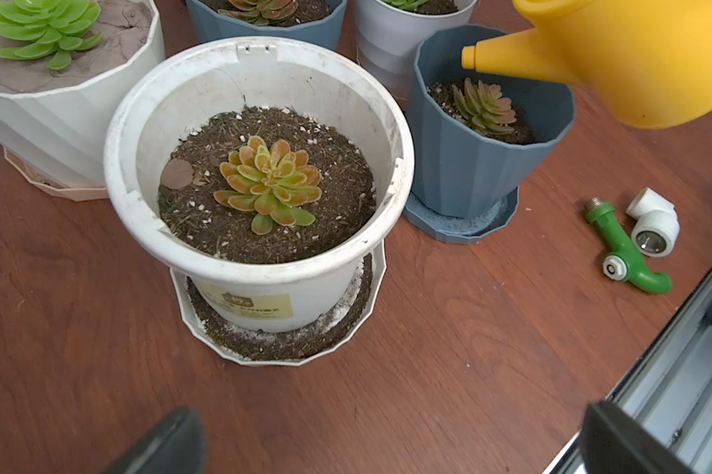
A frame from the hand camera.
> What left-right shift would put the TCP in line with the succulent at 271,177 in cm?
7.5 cm to the left
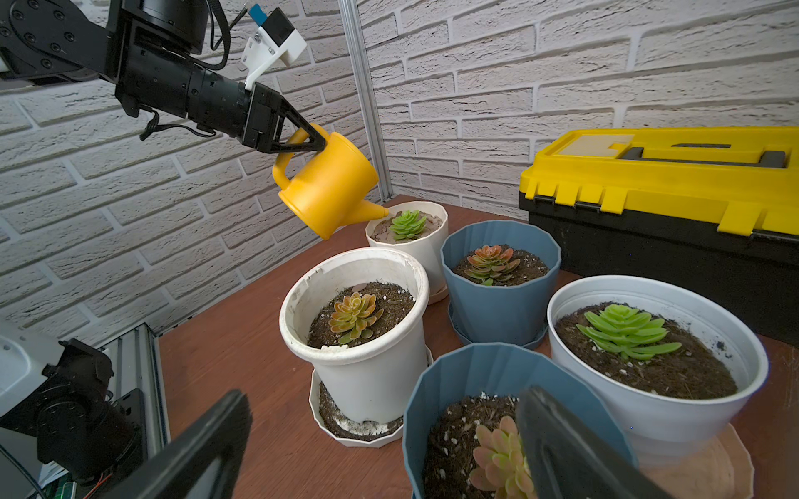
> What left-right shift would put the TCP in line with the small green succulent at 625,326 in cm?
20.4 cm to the right
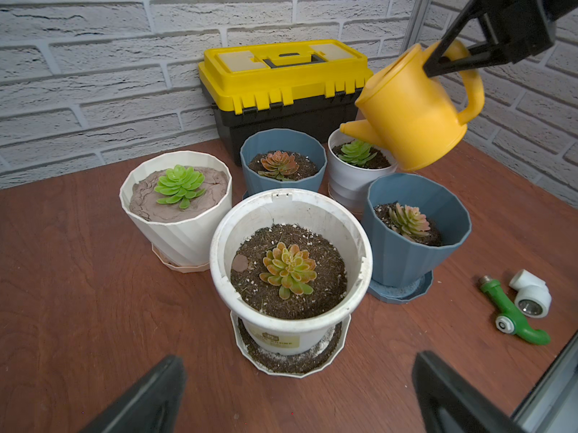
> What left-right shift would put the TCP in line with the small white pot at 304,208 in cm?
0.5 cm to the right
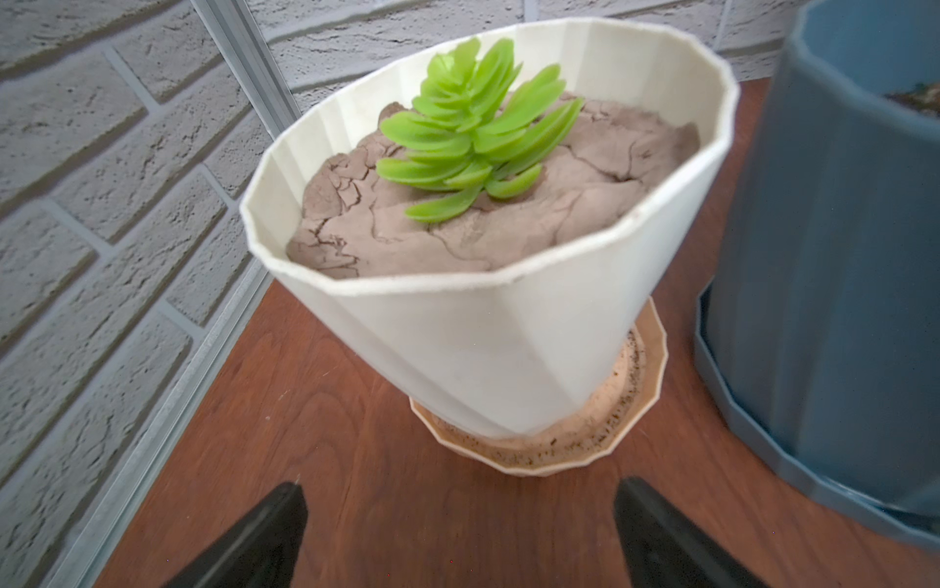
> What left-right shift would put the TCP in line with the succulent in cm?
0.3 cm to the right
